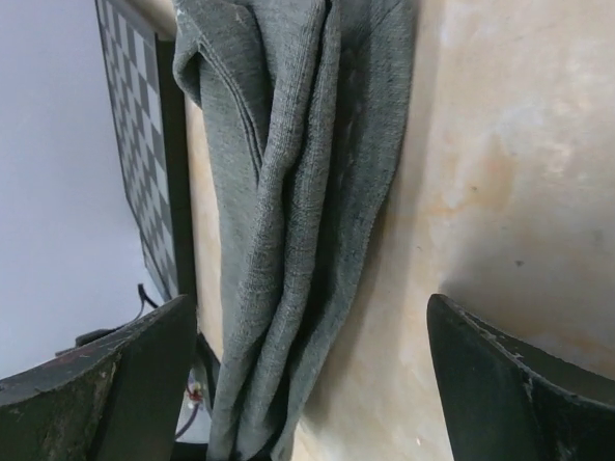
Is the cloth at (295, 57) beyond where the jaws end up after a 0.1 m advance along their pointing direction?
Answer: No.
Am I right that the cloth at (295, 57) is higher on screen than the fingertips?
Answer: Yes.
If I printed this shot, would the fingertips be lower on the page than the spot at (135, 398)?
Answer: No.
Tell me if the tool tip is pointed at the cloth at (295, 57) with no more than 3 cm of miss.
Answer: No.
